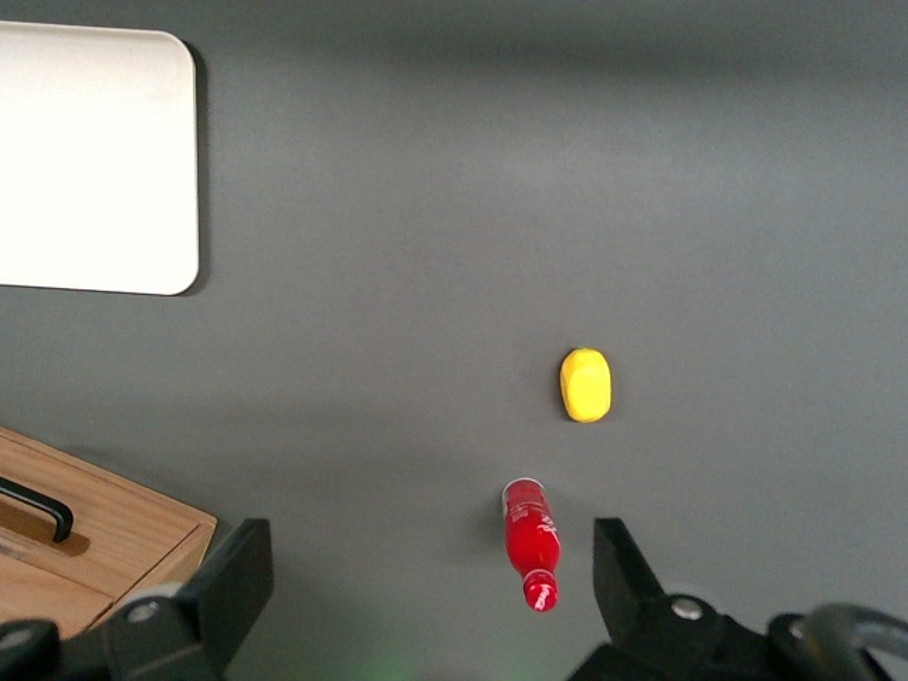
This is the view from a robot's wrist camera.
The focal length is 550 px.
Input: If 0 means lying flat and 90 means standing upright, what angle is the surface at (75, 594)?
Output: 88 deg
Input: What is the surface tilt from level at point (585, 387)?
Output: 3 deg
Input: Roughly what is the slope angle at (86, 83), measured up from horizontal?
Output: 1 deg
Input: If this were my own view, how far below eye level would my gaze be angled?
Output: 80 deg
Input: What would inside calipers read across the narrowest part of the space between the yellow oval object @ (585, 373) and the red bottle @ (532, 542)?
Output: 83 millimeters
